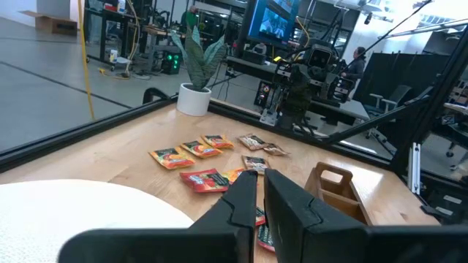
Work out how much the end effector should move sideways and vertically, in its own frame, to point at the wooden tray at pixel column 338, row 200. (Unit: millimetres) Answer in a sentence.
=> Move the gripper 150 mm to the right and 168 mm down.
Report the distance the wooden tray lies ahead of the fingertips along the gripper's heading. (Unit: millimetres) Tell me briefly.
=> 215 mm more.
